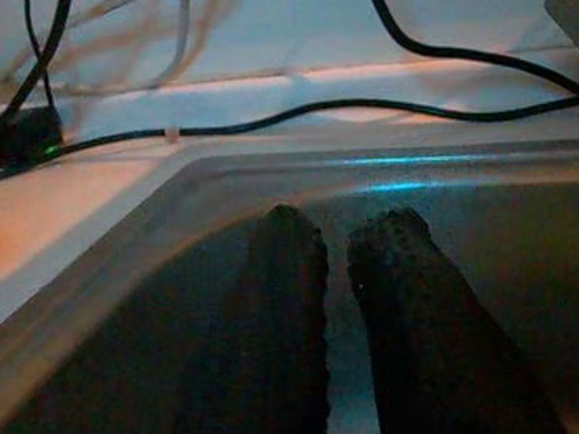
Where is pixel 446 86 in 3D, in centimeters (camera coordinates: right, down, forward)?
(10.3, -8.6, 35.0)

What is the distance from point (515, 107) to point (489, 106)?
16 mm

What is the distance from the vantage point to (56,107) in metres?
0.44

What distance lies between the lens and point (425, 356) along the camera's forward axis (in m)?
0.07

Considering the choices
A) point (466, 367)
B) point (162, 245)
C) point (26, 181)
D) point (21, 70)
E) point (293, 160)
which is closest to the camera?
point (466, 367)

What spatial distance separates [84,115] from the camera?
43.7 centimetres

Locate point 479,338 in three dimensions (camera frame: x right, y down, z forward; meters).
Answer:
(0.023, 0.015, 0.066)

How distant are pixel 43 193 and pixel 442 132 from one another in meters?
0.26

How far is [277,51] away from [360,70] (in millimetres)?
62

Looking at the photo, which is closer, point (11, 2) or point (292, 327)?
point (292, 327)

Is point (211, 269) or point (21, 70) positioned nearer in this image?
point (211, 269)

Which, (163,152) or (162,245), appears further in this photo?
(163,152)

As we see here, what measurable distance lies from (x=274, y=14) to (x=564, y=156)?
8.30 inches

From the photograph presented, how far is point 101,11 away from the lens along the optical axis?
35.2cm

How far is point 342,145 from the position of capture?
34.0 cm

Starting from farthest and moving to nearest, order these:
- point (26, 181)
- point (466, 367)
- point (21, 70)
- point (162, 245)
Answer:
1. point (21, 70)
2. point (26, 181)
3. point (162, 245)
4. point (466, 367)

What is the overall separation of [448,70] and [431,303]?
30.8 centimetres

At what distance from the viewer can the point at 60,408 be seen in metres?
0.20

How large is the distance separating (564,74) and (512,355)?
0.31 meters

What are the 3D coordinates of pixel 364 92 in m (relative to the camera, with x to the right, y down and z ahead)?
(0.052, -0.086, 0.368)

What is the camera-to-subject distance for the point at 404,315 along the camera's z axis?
0.239ft

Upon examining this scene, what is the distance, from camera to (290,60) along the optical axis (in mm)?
382

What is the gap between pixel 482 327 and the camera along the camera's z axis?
0.07 m
